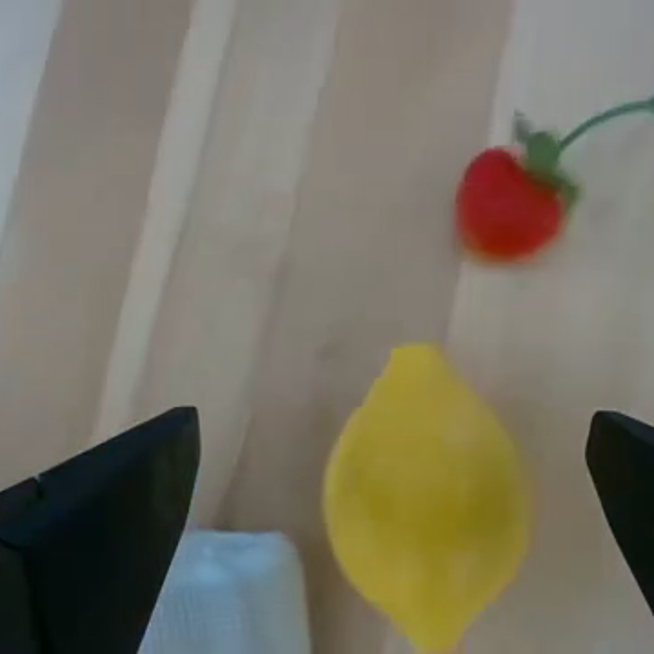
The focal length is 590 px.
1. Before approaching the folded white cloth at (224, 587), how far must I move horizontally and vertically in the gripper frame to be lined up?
Left: 3.8 centimetres, then down: 4.7 centimetres
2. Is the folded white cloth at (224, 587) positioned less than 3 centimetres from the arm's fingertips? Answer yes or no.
No
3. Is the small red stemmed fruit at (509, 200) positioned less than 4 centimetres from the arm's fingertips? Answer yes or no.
No
